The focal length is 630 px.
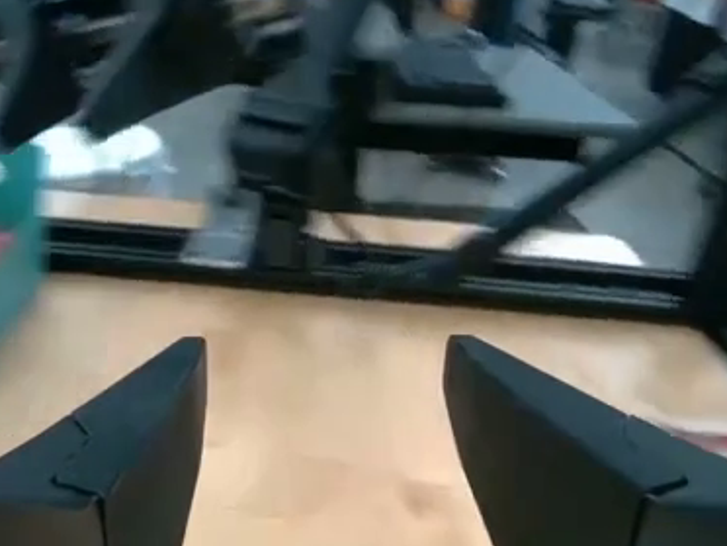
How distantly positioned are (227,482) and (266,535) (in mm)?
42

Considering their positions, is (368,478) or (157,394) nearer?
(157,394)

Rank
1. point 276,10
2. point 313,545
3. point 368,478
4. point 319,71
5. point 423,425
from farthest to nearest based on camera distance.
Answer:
point 319,71 > point 423,425 > point 368,478 > point 313,545 > point 276,10

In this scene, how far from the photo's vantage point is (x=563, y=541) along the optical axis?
0.249ft

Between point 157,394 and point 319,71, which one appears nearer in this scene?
point 157,394

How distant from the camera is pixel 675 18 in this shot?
4098 millimetres

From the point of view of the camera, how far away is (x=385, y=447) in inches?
15.94

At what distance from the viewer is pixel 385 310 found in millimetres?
547

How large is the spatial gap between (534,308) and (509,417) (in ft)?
1.62

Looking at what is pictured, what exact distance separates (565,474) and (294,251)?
1.579ft

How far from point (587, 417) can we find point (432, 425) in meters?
0.36

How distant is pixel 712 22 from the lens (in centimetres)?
381.3

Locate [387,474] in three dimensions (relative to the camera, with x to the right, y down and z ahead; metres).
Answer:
(0.013, 0.119, 0.384)

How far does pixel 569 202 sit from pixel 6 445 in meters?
0.44

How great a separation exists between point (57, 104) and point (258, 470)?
0.23 m

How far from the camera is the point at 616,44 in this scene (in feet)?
16.50

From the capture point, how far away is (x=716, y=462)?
0.07 metres

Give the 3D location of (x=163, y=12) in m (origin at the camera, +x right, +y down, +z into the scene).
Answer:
(-0.082, -0.106, 0.247)

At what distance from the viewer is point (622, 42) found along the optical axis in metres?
5.02

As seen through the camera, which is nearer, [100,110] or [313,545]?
[100,110]

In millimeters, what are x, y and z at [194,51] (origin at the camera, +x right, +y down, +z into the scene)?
(-73, -96, 264)

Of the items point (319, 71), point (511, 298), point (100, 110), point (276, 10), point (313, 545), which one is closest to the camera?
point (100, 110)

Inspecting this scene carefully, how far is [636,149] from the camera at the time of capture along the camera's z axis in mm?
507
